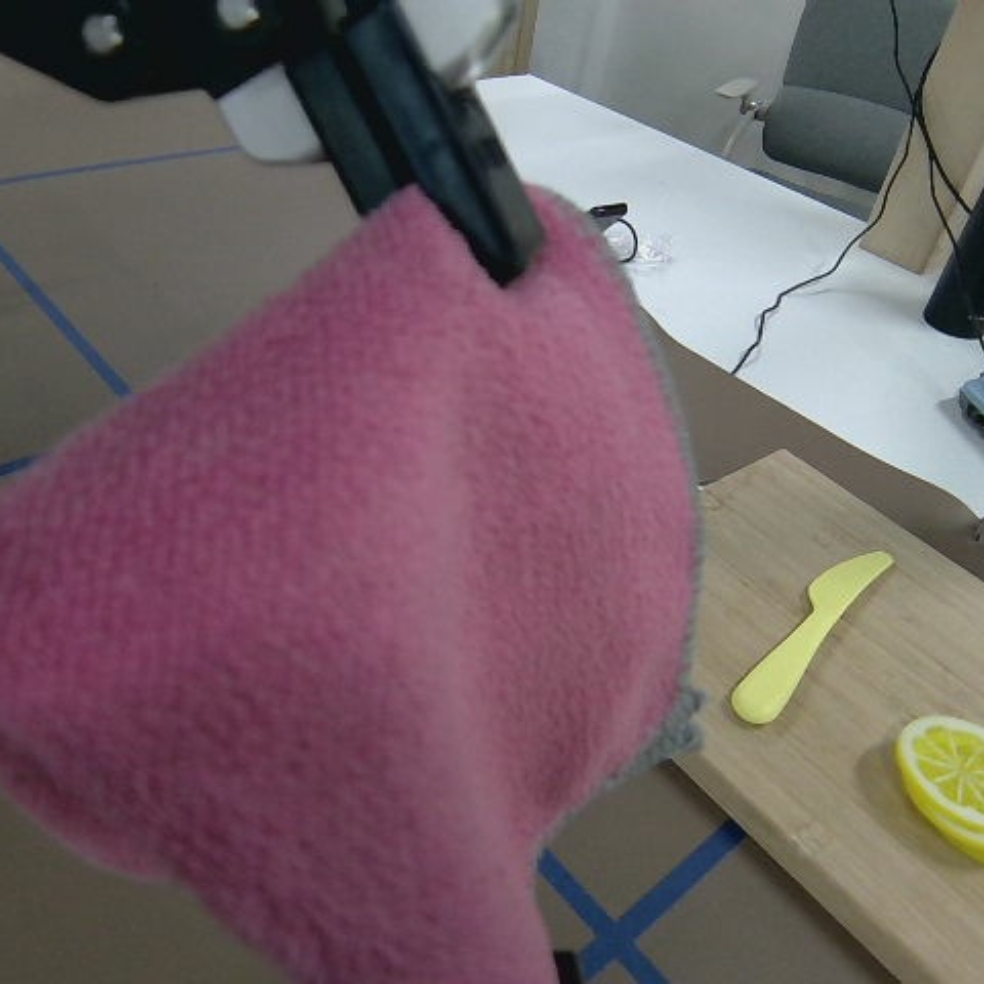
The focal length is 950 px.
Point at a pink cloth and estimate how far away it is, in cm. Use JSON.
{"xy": [304, 640], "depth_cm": 10.4}
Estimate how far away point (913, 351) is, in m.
1.030
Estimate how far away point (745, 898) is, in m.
0.390
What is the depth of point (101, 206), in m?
0.834
